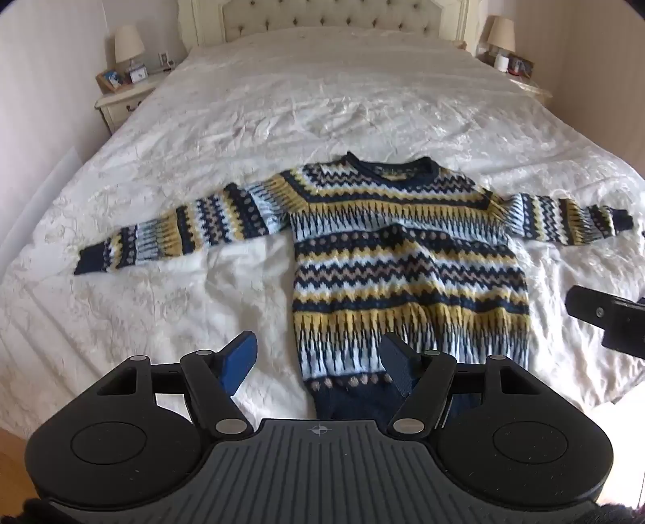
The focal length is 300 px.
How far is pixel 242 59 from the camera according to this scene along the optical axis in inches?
45.08

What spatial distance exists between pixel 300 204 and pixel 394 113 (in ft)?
1.595

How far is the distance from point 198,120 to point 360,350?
78.6 centimetres

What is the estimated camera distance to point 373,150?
0.643 meters

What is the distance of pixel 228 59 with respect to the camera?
1154mm

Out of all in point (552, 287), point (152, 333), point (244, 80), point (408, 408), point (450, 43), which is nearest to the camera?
point (408, 408)

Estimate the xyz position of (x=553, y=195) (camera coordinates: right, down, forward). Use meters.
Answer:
(0.545, -0.171, 0.524)

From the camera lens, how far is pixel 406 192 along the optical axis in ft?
1.804

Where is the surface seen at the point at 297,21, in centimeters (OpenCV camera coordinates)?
(-12.7, -146.7, 132.0)

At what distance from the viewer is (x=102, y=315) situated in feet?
1.230

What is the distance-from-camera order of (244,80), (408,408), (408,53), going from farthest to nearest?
1. (408,53)
2. (244,80)
3. (408,408)

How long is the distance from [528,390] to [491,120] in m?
1.033

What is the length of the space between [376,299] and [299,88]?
2.713 feet

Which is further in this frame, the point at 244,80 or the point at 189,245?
the point at 244,80

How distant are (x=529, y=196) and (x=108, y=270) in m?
0.849

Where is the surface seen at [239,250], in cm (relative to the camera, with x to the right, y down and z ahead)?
(-12.8, -3.0, 47.3)

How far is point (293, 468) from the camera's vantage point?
1.93 inches

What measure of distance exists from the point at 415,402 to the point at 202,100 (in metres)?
1.094

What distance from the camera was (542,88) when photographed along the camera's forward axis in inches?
52.95

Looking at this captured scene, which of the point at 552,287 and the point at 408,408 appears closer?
the point at 408,408

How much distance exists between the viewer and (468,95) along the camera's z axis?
921 mm

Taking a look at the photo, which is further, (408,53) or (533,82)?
(533,82)

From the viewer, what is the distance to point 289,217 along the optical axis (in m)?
0.505
